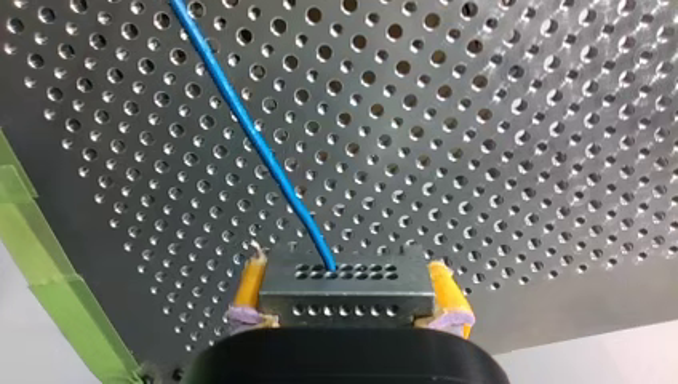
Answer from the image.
the connector located at 347,292 depth value (cm): 10.9
more remote of point 347,74 and point 402,196: point 402,196
viewer distance to point 488,36 (cm): 26.4
point 614,308 depth (cm): 35.6
